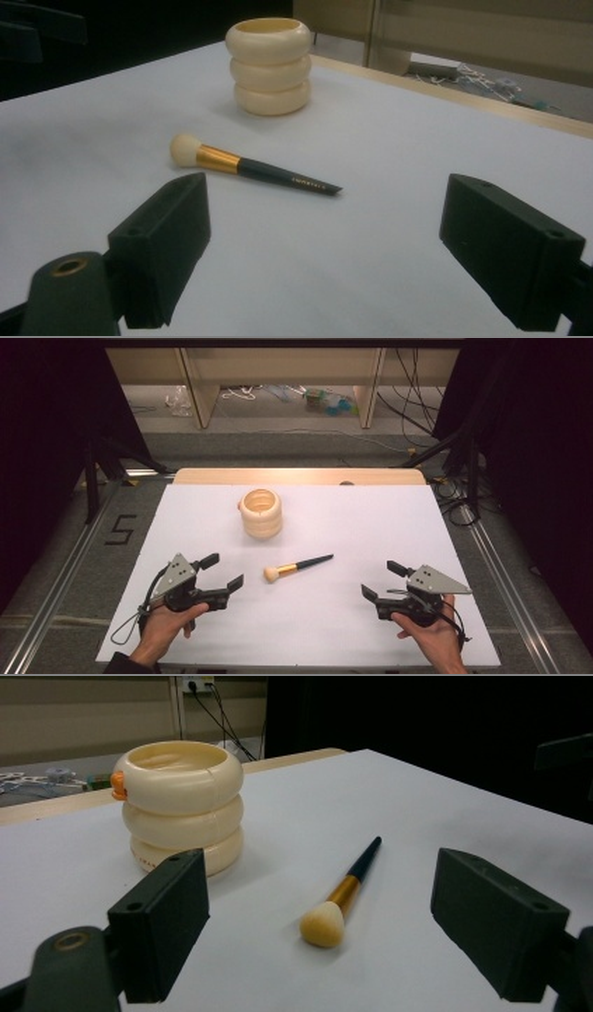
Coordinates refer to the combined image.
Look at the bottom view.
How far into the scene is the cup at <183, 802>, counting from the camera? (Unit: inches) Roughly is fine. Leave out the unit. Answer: 9
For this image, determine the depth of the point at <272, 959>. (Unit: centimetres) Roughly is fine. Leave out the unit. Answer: 22
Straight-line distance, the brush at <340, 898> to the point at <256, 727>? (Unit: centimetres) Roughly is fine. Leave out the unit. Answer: 240
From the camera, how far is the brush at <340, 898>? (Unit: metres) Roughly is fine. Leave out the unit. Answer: 0.25
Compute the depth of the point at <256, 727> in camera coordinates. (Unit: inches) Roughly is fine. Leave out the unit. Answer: 95
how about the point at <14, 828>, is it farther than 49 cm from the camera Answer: No.
